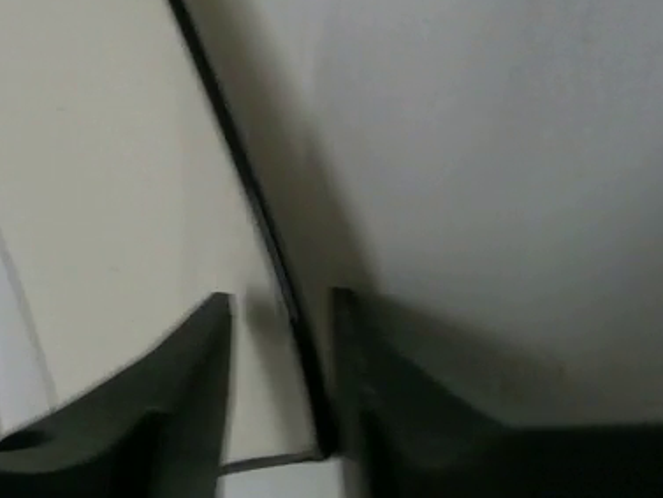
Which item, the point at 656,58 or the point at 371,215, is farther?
the point at 371,215

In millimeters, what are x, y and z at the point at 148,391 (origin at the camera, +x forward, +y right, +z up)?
(91, -24, -19)

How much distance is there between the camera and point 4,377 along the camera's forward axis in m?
0.511

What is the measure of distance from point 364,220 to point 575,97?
5.4cm

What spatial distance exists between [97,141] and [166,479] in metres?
0.185

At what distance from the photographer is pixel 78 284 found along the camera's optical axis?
30.2cm

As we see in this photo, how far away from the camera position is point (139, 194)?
0.740ft

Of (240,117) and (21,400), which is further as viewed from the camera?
(21,400)

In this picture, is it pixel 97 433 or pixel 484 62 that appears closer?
pixel 97 433

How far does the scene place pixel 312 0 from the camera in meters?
0.136

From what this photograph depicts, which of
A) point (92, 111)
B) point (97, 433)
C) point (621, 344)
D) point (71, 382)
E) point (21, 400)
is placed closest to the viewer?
point (97, 433)

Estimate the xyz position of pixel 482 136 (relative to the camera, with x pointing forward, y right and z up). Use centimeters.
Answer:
(11.4, 2.5, 1.9)

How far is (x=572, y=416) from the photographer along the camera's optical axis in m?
0.117

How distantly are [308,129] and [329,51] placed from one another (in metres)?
0.018

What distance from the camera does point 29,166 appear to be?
12.28 inches

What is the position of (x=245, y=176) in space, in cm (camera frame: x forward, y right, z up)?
(16.7, -2.1, 1.8)

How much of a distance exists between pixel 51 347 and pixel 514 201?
31.8 cm

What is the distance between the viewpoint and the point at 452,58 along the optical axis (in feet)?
0.375

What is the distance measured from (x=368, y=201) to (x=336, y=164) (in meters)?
0.011

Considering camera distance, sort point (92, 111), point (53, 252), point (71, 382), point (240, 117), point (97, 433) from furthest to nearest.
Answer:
point (71, 382), point (53, 252), point (92, 111), point (240, 117), point (97, 433)

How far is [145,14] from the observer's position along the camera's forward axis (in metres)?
0.190

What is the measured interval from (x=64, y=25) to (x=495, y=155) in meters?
0.183

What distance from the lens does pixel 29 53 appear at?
0.893ft
